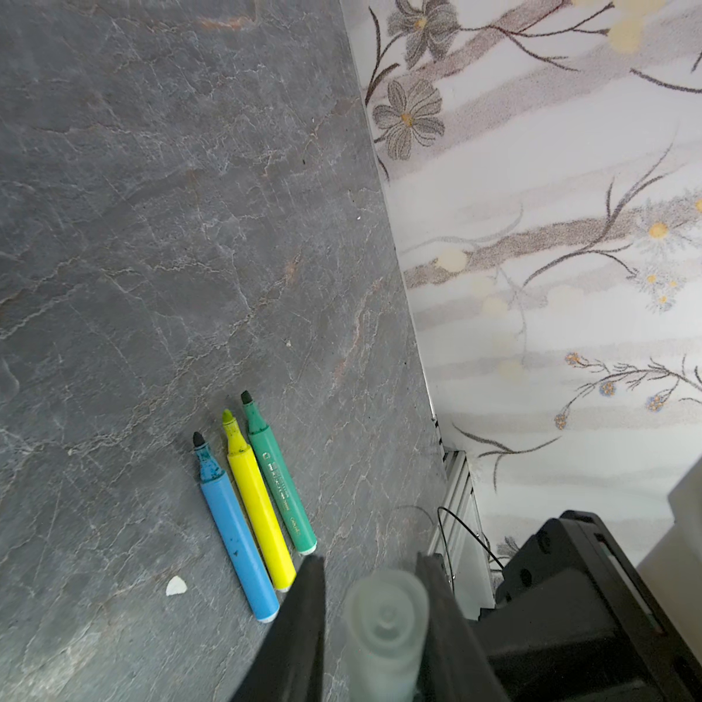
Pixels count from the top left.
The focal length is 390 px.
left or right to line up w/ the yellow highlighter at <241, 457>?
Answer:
Left
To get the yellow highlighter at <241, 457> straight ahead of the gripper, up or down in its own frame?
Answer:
Down
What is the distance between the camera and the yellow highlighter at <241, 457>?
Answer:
Roughly 24cm
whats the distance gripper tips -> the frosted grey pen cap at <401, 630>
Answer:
Roughly 3cm
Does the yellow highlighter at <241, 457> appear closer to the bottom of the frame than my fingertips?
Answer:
No
